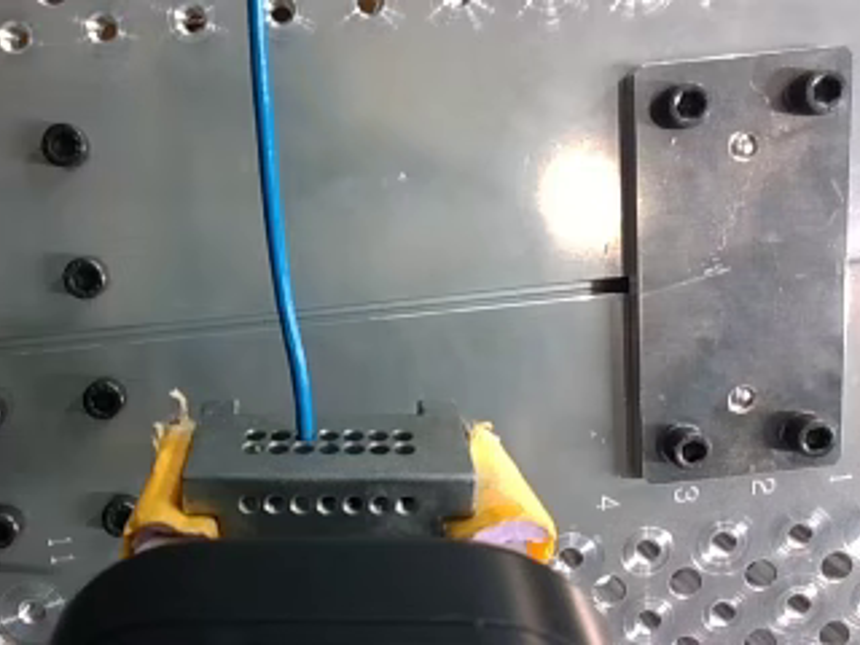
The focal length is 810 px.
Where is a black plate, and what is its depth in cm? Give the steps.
Position in the image: (735, 264)
Opposite edges: (736, 55), (736, 474)
Size in pixels = 474 - 55 = 419 px
True size ≈ 10.0 cm
Depth = focal length × true size / size in pixels = 810 × 10.0 / 419 = 19.3 cm
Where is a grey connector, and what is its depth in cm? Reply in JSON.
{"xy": [326, 452], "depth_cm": 11.8}
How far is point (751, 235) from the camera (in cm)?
19.0
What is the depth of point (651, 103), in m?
0.18
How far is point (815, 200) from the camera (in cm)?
18.9
